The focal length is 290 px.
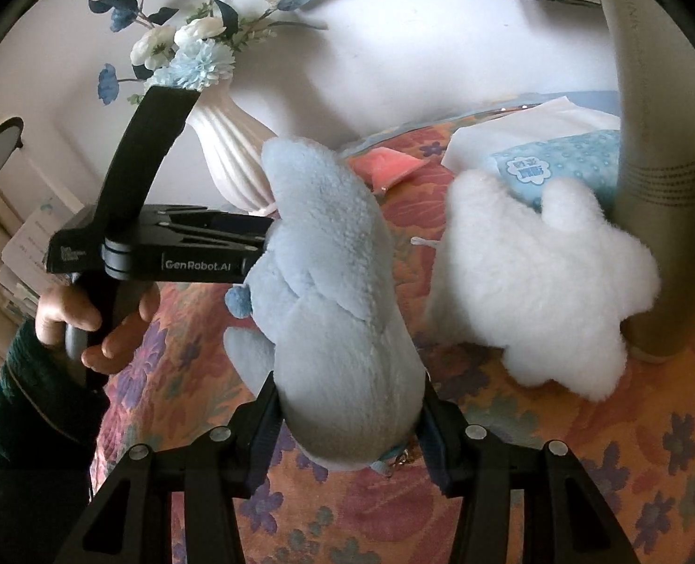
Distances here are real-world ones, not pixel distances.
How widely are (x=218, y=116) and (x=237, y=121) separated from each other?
2.3cm

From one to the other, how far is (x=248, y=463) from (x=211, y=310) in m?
0.213

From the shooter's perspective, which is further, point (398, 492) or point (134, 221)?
point (134, 221)

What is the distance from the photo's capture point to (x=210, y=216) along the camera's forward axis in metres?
0.204

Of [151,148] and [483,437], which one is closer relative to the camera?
[483,437]

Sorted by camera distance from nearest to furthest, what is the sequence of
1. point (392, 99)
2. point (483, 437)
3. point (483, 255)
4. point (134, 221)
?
point (483, 437) < point (483, 255) < point (134, 221) < point (392, 99)

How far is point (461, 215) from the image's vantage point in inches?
3.95

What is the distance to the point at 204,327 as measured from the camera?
0.778 feet

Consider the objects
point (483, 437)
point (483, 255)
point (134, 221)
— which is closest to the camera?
point (483, 437)

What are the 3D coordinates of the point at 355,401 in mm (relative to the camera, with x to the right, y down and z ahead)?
(2, 37, 84)

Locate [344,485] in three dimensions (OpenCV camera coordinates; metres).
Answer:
(-0.001, 0.091, 0.107)

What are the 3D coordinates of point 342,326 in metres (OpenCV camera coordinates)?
(-0.002, 0.014, 0.089)

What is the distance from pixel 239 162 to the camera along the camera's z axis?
26.8cm

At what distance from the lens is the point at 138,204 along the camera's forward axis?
116mm

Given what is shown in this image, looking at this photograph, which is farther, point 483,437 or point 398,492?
point 398,492

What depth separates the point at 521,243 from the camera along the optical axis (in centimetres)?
8.1

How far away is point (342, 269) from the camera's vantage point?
3.44 inches

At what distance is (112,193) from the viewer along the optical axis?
0.103m

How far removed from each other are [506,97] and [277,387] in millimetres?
428

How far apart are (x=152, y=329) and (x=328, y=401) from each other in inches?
12.10

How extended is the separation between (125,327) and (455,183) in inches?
7.80

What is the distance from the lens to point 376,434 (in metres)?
0.083

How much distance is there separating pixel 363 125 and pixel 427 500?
411 mm
